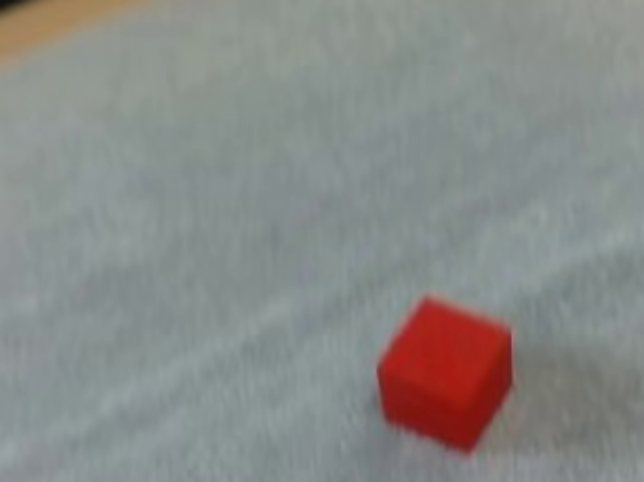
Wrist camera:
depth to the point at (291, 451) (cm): 50.0
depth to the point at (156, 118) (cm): 64.0
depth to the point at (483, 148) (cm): 59.5
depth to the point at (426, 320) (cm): 48.6
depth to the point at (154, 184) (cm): 60.9
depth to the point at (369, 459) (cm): 49.1
